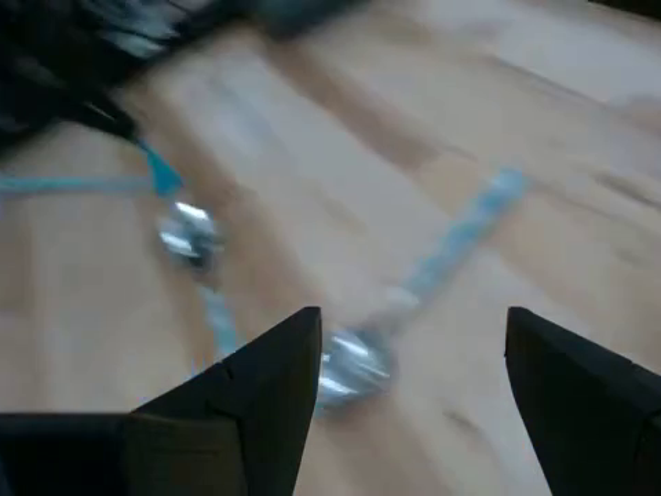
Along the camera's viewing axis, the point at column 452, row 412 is 7.8 inches out.
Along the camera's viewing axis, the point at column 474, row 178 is 10.9 inches out.
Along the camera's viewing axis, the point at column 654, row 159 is 9.4 inches out.
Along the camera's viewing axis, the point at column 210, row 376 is 2.8 inches out.
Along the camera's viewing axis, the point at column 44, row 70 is 11.8 inches out.
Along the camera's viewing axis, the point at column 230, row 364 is 2.9 inches out.
